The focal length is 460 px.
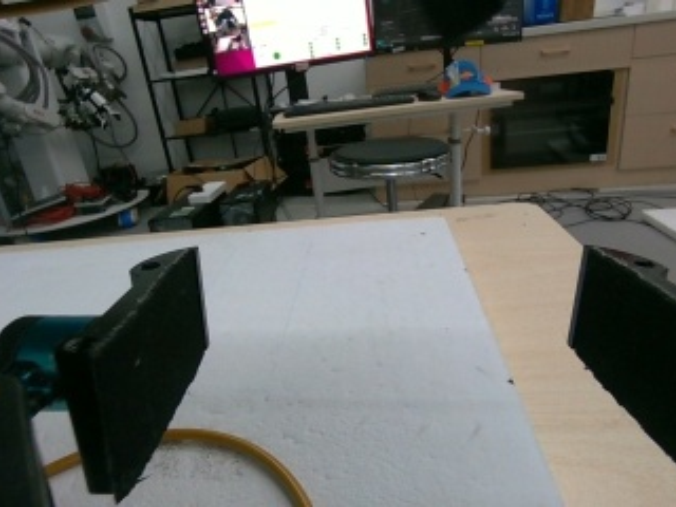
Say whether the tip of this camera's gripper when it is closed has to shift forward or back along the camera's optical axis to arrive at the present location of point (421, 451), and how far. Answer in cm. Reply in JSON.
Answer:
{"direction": "forward", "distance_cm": 7.9}

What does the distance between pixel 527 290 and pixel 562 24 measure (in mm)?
2423

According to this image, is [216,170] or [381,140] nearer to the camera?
[381,140]

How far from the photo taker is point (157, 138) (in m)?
3.366

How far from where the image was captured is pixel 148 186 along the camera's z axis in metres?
3.217

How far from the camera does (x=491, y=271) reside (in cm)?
38.5

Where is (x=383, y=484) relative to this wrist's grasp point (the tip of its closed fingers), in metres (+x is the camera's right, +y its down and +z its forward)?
(0.008, 0.084, 0.065)

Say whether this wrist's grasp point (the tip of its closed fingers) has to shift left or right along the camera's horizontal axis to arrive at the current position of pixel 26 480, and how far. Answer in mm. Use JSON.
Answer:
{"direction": "left", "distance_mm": 39}

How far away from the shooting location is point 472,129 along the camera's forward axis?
2.495 meters

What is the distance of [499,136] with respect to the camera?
101.15 inches

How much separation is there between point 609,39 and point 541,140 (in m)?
0.565

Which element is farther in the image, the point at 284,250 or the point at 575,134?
the point at 575,134

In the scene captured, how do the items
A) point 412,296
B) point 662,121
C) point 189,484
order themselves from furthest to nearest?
point 662,121 → point 412,296 → point 189,484

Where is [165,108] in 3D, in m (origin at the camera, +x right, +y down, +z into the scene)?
(-1.259, -1.058, 3.350)

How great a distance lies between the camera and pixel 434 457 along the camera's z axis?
0.187 m

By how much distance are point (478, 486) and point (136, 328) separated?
15.2 cm

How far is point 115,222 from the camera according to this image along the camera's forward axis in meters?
2.916

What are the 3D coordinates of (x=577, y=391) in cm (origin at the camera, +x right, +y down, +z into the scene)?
(12.8, 7.4, 24.3)

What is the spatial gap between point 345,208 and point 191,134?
1.237m

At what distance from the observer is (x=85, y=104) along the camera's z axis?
2824 mm

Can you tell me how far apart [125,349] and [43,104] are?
10.615ft

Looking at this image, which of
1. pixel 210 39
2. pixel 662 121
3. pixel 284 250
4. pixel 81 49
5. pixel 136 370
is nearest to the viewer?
pixel 136 370

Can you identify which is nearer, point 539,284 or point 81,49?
point 539,284

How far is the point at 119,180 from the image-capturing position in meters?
3.151

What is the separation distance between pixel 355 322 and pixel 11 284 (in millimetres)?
339

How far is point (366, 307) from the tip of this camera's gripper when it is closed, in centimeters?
19.6

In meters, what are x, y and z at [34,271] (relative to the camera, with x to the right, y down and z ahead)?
(-0.295, 0.018, 0.445)
